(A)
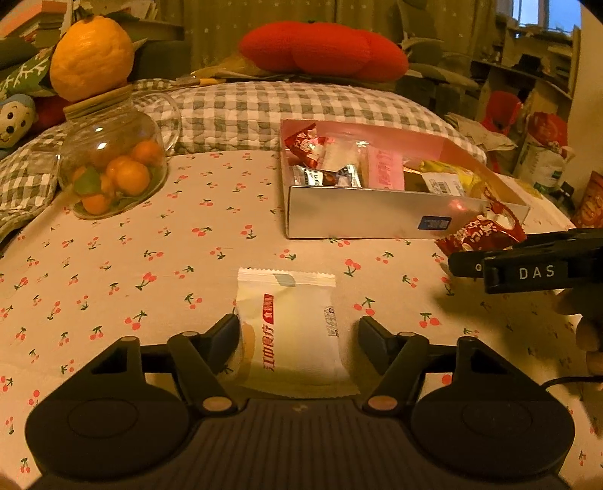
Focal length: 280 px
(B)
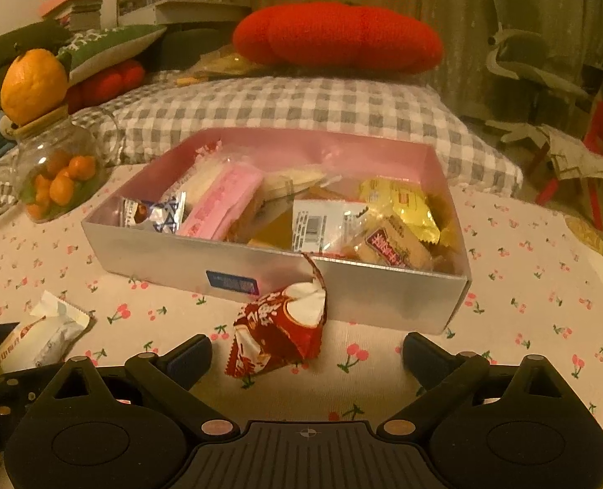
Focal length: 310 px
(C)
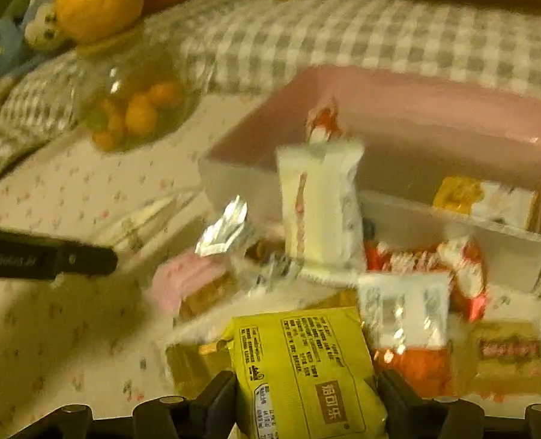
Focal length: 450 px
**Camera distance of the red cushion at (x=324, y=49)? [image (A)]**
From the lens, the red cushion at (x=324, y=49) is about 39.3 cm away.

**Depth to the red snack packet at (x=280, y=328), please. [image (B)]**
The distance between the lens and the red snack packet at (x=280, y=328) is 12.7 cm.

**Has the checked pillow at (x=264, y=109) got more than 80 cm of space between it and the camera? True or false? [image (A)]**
false

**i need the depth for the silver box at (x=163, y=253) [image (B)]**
The distance from the camera to the silver box at (x=163, y=253) is 17.8 cm.

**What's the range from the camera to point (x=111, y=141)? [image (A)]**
The z-distance from the camera to point (x=111, y=141) is 22.5 cm.

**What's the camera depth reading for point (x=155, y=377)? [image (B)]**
Point (x=155, y=377) appears at a camera distance of 7.3 cm.

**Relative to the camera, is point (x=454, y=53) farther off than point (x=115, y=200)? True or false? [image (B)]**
true

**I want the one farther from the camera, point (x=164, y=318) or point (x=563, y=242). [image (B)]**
Depth comparison of point (x=164, y=318) and point (x=563, y=242): the farther is point (x=563, y=242).

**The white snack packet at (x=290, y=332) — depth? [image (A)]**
Looking through the camera, the white snack packet at (x=290, y=332) is about 14.3 cm away.

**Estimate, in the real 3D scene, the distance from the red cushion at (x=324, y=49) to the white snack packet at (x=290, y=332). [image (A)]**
The segment joining the red cushion at (x=324, y=49) and the white snack packet at (x=290, y=332) has a length of 47.6 cm.

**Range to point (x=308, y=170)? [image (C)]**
The range from the camera to point (x=308, y=170) is 28.2 cm.

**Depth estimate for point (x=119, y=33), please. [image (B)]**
The distance between the lens and point (x=119, y=33) is 52.8 cm.

